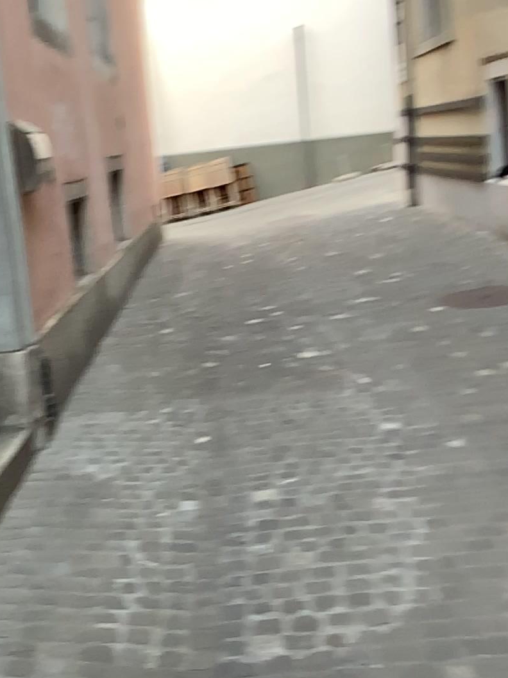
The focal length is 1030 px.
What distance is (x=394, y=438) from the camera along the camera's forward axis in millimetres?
4512

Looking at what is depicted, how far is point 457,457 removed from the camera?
13.8 ft

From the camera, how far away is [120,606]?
10.4ft

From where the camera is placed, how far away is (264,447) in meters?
4.55

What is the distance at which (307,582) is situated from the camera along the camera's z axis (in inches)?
129

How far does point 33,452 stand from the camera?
4.45m

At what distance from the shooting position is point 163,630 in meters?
3.02

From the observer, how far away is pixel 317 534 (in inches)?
142

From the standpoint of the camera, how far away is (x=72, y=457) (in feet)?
14.6
